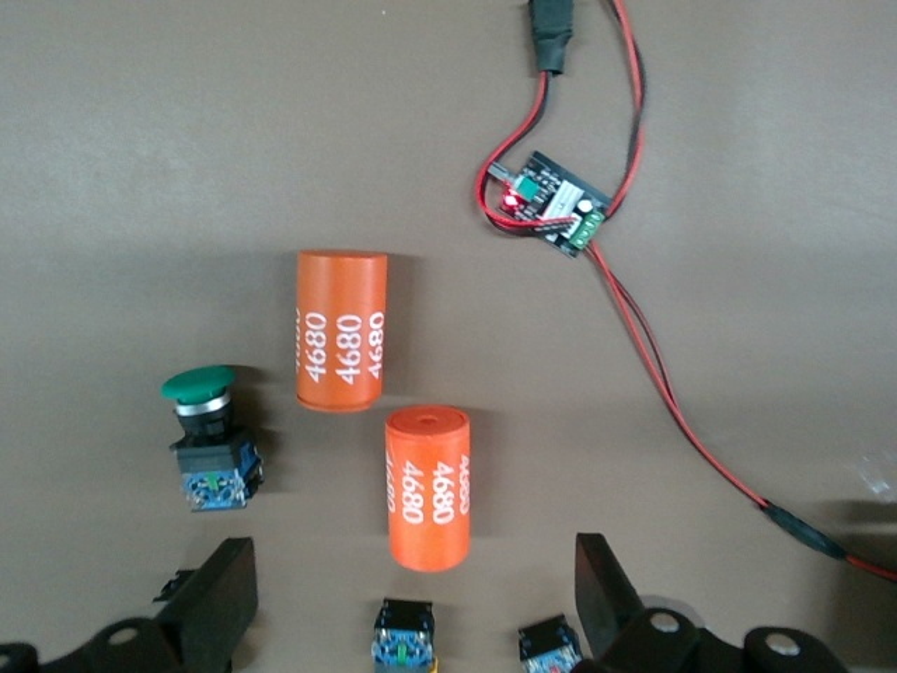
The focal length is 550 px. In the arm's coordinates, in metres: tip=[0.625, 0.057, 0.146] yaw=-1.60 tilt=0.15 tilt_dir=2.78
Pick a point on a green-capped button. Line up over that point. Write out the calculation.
Green-capped button: at (194, 386)
Spot straight below the gripper: (448, 387)
Offset right in the image ≈ -0.135 m
Offset up in the image ≈ 0.010 m
Image right, in the arm's axes = (cos(yaw), sin(yaw)) = (cos(-1.60), sin(-1.60)) = (-0.029, -1.000)
Image up, in the arm's axes = (-sin(yaw), cos(yaw)) = (1.000, -0.029)
Move = offset right · image right + offset up · image up = -0.135 · (-0.029, -1.000) + 0.010 · (1.000, -0.029) = (0.014, 0.135) m
Goal = tip + move = (0.625, 0.057) + (0.014, 0.135) = (0.639, 0.192) m
Distance to move = √(0.014² + 0.135²) = 0.136 m
Already lined up (within 0.02 m)? 0.136 ≥ 0.02, so no
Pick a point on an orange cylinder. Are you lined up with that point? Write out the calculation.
Orange cylinder: at (341, 283)
Spot straight below the gripper: (448, 387)
Offset right in the image ≈ -0.048 m
Offset up in the image ≈ 0.066 m
Image right, in the arm's axes = (cos(yaw), sin(yaw)) = (cos(-1.60), sin(-1.60)) = (-0.029, -1.000)
Image up, in the arm's axes = (-sin(yaw), cos(yaw)) = (1.000, -0.029)
Move = offset right · image right + offset up · image up = -0.048 · (-0.029, -1.000) + 0.066 · (1.000, -0.029) = (0.067, 0.046) m
Goal = tip + move = (0.625, 0.057) + (0.067, 0.046) = (0.692, 0.103) m
Distance to move = √(0.067² + 0.046²) = 0.081 m
Lined up (within 0.02 m)? 0.081 ≥ 0.02, so no
